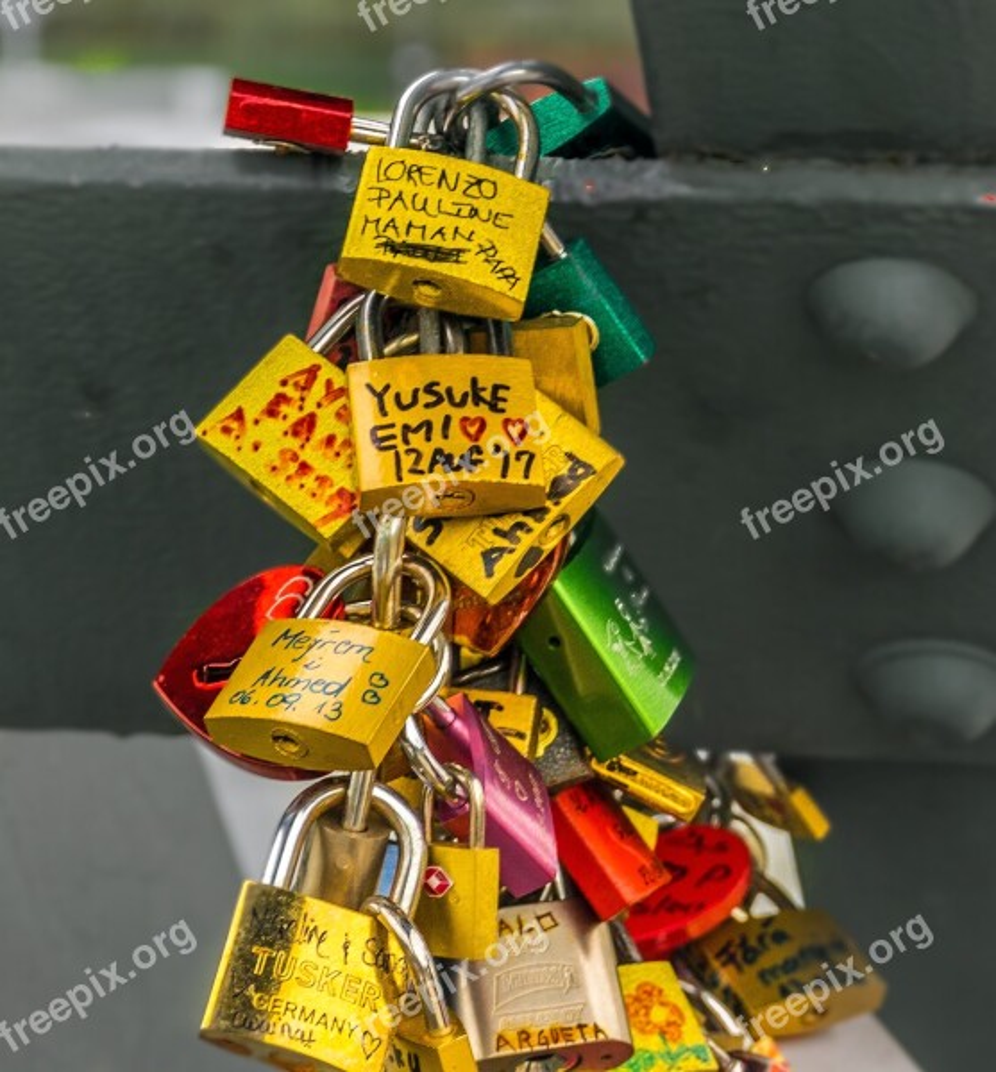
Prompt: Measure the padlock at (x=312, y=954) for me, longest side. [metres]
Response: 0.061 m

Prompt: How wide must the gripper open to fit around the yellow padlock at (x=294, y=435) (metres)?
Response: 0.049 m

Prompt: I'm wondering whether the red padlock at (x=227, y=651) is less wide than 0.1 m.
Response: yes

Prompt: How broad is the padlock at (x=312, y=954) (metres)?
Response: 0.038 m

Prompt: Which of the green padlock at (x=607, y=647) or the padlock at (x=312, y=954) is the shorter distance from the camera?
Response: the padlock

